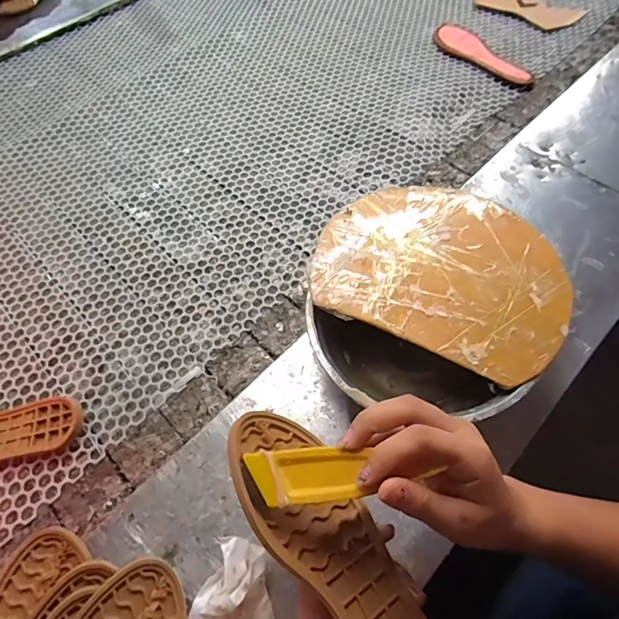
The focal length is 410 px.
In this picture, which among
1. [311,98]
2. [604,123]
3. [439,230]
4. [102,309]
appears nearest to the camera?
[439,230]

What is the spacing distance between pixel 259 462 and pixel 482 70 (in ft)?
2.475

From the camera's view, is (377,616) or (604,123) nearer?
(377,616)

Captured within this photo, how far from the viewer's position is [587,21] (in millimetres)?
779

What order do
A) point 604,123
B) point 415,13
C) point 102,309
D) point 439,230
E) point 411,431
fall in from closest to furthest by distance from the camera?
1. point 411,431
2. point 439,230
3. point 102,309
4. point 604,123
5. point 415,13

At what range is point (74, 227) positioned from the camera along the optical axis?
58.3 cm

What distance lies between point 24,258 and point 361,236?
1.529 ft

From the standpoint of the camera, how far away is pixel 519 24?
793mm

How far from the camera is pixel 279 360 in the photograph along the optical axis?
444 millimetres

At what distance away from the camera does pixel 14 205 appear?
0.611m

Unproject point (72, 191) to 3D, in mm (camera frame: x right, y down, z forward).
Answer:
(-360, -179, 620)

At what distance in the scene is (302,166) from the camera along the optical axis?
624 mm

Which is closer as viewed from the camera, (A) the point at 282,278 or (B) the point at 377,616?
(B) the point at 377,616

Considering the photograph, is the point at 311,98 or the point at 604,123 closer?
the point at 604,123

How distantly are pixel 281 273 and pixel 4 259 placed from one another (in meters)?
0.386

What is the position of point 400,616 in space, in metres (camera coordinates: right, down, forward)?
(0.059, 0.200, 0.266)

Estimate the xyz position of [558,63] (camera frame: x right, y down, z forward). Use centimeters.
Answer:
(44.2, -43.6, 72.3)

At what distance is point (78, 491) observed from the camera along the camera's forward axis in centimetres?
41.1

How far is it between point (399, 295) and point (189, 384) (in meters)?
0.251

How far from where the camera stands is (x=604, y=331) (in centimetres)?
43.4

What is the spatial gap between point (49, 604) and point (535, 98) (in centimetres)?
88.2

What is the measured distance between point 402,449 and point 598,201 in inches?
19.46

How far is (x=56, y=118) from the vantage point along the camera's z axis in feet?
2.297
